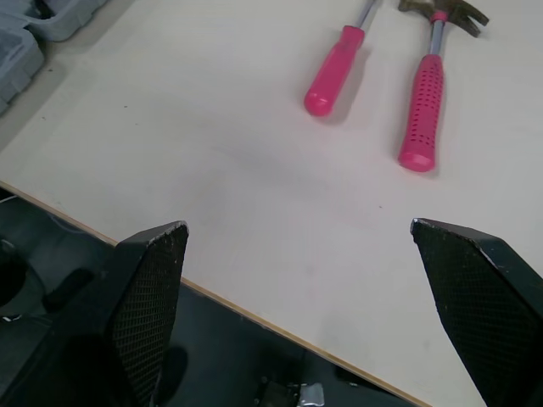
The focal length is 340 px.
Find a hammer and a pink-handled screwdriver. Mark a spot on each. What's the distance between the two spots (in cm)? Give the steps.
Hammer: at (417, 153), depth ≈ 21.4 cm
Pink-handled screwdriver: at (325, 89), depth ≈ 22.8 cm
Difference in the image plane ≈ 7.3 cm
Depth difference = 22.8 − 21.4 = 1.4 cm
Distance = √(difference in the image plane² + depth difference²) = √(7.3² + 1.4²) = 7.4 cm
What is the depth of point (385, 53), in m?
0.26
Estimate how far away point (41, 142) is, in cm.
22.1
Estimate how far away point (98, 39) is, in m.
0.26
